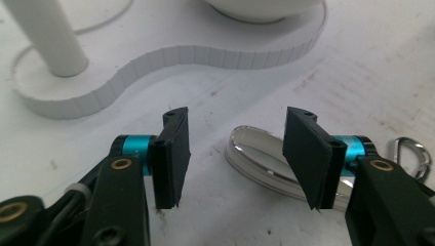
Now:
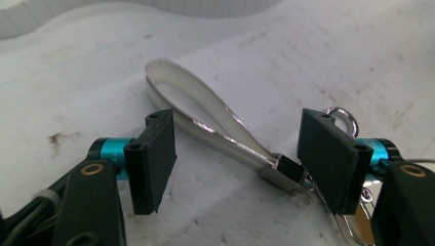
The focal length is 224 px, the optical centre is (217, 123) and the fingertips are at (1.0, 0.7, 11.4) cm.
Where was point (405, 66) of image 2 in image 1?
out of view
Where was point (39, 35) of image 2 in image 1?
[118, 106]
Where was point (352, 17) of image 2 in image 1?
[380, 50]
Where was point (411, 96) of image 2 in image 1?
out of view
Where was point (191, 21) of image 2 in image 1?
[245, 73]
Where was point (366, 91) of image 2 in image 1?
[419, 117]
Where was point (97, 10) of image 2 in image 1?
[162, 75]
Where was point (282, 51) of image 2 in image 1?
[333, 90]
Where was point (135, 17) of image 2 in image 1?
[197, 77]
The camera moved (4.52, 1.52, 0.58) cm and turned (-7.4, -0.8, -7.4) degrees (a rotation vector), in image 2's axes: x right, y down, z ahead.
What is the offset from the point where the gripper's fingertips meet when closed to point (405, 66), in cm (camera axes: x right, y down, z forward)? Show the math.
In image 1: out of view, so can't triangulate
Estimated depth ≈ 16.1 cm
Right of the camera ≈ 13.7 cm
Down from the camera ≈ -4.2 cm
Offset = (right, down, depth) - fingertips = (13.7, -4.2, 16.1) - (1.0, 0.7, 11.4) = (12.7, -4.9, 4.7) cm
Would closing now pinch that exact spot? no
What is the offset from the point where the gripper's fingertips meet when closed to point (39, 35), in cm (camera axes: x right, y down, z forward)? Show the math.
In image 1: (118, 106)
Lens distortion: small
With the camera's turn undone = (118, 106) rotated by (7.4, 0.8, 7.4) degrees = (125, 64)
Shift in x = 125 - 39 = 86 px
Pixels from centre = 125 - 217 = -92 px
Depth = (focal length × move right - pixels from centre × move ahead) / shift = (224 × 4.52 - (-92) × 0.58) / 86 = (1012.48 - (-53.36)) / 86 = 1065.84 / 86 = 12.4 cm
Right of the camera = (x - centre x) × depth / focal length = (39 - 217) × 12.4 / 224 = -9.9 cm
Down from the camera = (y - centre y) × depth / focal length = (35 - 123) × 12.4 / 224 = -4.9 cm
Offset = (right, down, depth) - fingertips = (-9.9, -4.9, 12.4) - (1.0, 0.7, 11.4) = (-10.9, -5.6, 1.0) cm
Would closing now pinch that exact spot? no
